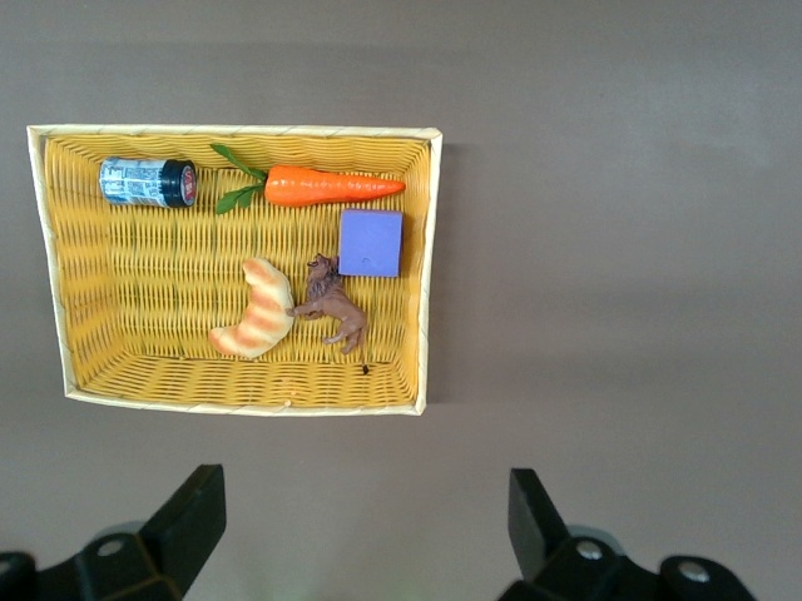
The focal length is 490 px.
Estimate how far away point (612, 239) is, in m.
0.54
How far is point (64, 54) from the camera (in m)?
0.50
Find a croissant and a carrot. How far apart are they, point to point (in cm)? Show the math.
Croissant: pixel (266, 324), depth ≈ 52.2 cm
Carrot: pixel (293, 187), depth ≈ 49.3 cm
Gap across the image ≈ 14.6 cm
Depth gap = 52.2 − 49.3 = 2.9 cm
Straight-line distance = √(gap across the image² + depth gap²) = √(14.6² + 2.9²) = 14.9 cm
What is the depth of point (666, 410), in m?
0.59
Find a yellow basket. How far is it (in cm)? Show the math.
Position in the image: (145, 278)
Opposite edges: (49, 269), (429, 272)
Size in the image = √((429 − 49)² + (272 − 269)²) = 380 px
Physical size ≈ 38.2 cm
Distance from the camera = focal length × physical size / size in the image = 490 × 38.2 / 380 = 49.3 cm
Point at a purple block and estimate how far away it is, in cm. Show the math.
Position in the image: (369, 232)
Opposite edges: (369, 274), (372, 210)
Size in the image = √((372 − 369)² + (274 − 210)²) = 64 px
Physical size ≈ 6.3 cm
Distance from the camera = focal length × physical size / size in the image = 490 × 6.3 / 64 = 48.2 cm
